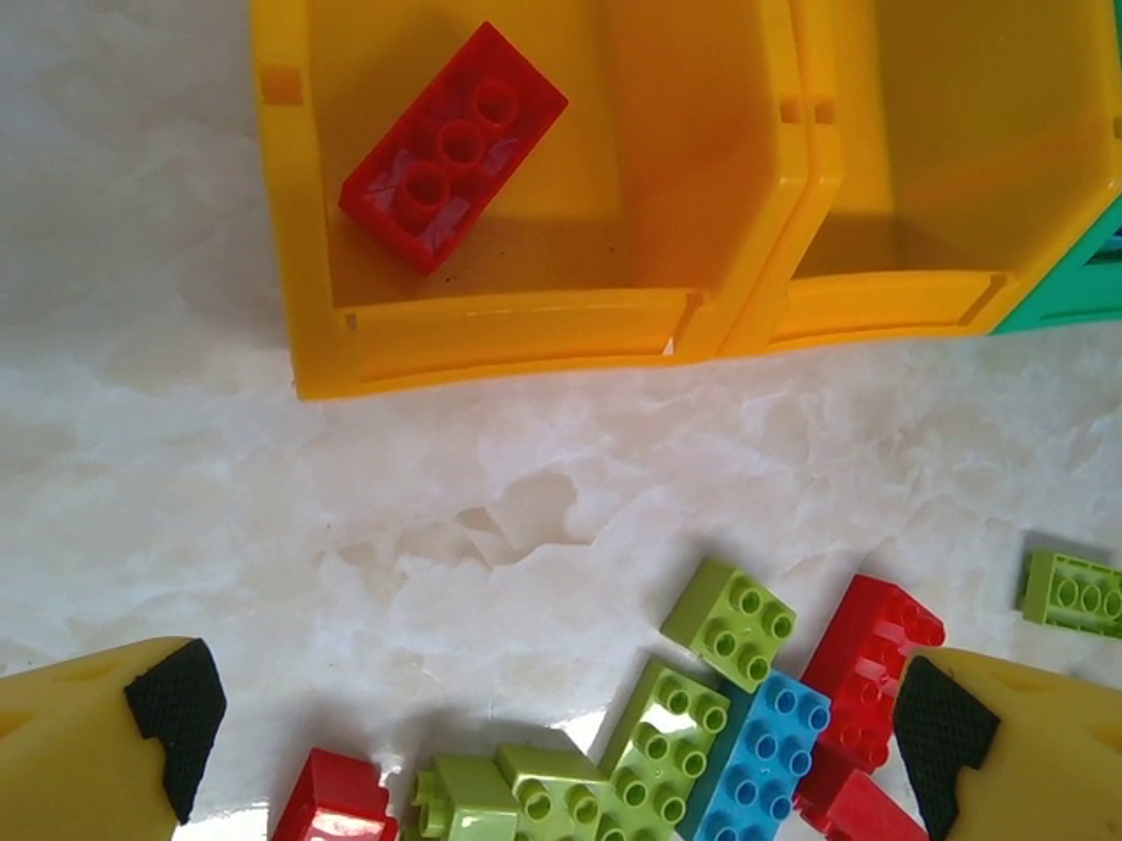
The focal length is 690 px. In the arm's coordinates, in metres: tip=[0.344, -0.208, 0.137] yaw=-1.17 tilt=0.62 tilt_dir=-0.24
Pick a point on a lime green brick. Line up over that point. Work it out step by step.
Lime green brick: at (728, 617)
Spot straight below the gripper: (394, 551)
Offset right in the image ≈ 0.105 m
Offset up in the image ≈ -0.024 m
Image right, in the arm's axes = (cos(yaw), sin(yaw)) = (cos(-1.17), sin(-1.17)) = (0.390, -0.921)
Image up, in the arm's axes = (-sin(yaw), cos(yaw)) = (0.921, 0.390)
Move = offset right × image right + offset up × image up = 0.105 × (0.390, -0.921) + (-0.024) × (0.921, 0.390) = (0.019, -0.106) m
Target = tip + move = (0.344, -0.208) + (0.019, -0.106) = (0.363, -0.314) m
Length of the move = √(0.019² + (-0.106)²) = 0.108 m
Lined up already (within 0.02 m)? 0.108 ≥ 0.02, so no
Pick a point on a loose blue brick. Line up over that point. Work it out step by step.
Loose blue brick: at (763, 754)
Spot straight below the gripper: (394, 551)
Offset right in the image ≈ 0.120 m
Offset up in the image ≈ -0.071 m
Image right, in the arm's axes = (cos(yaw), sin(yaw)) = (cos(-1.17), sin(-1.17)) = (0.390, -0.921)
Image up, in the arm's axes = (-sin(yaw), cos(yaw)) = (0.921, 0.390)
Move = offset right × image right + offset up × image up = 0.120 × (0.390, -0.921) + (-0.071) × (0.921, 0.390) = (-0.019, -0.138) m
Target = tip + move = (0.344, -0.208) + (-0.019, -0.138) = (0.325, -0.346) m
Length of the move = √((-0.019)² + (-0.138)²) = 0.139 m
Lined up already (within 0.02 m)? 0.139 ≥ 0.02, so no
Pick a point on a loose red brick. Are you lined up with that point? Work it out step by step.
Loose red brick: at (870, 647)
Spot straight below the gripper: (394, 551)
Offset right in the image ≈ 0.168 m
Offset up in the image ≈ -0.041 m
Image right, in the arm's axes = (cos(yaw), sin(yaw)) = (cos(-1.17), sin(-1.17)) = (0.390, -0.921)
Image up, in the arm's axes = (-sin(yaw), cos(yaw)) = (0.921, 0.390)
Move = offset right × image right + offset up × image up = 0.168 × (0.390, -0.921) + (-0.041) × (0.921, 0.390) = (0.028, -0.171) m
Target = tip + move = (0.344, -0.208) + (0.028, -0.171) = (0.372, -0.379) m
Length of the move = √(0.028² + (-0.171)²) = 0.173 m
Lined up (within 0.02 m)? 0.173 ≥ 0.02, so no
